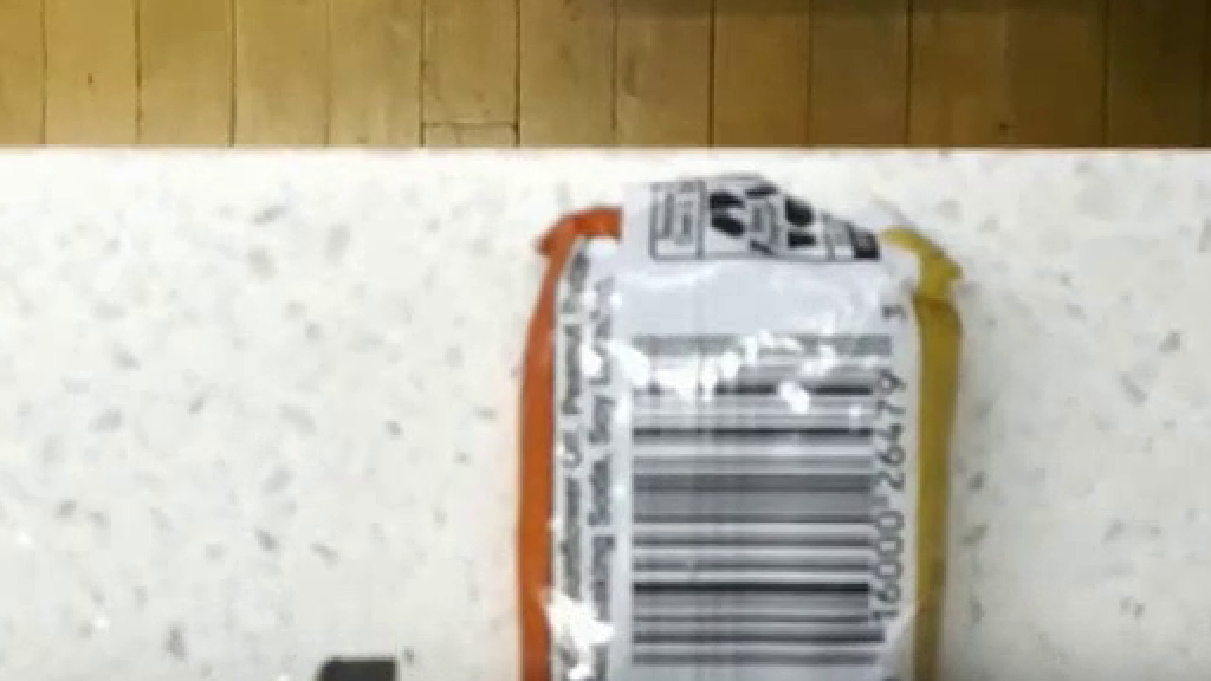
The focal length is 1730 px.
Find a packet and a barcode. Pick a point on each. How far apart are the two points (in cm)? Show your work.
Packet: at (743, 336), depth ~ 16.6 cm
Barcode: at (765, 443), depth ~ 16.5 cm
Gap across the image ~ 1.0 cm
Depth gap = 16.6 - 16.5 = 0.1 cm
Total distance = sqrt(gap across the image**2 + depth gap**2) = sqrt(1.0**2 + 0.1**2) = 1.0 cm
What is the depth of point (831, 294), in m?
0.17
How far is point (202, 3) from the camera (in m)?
1.05
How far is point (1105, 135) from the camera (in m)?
1.03
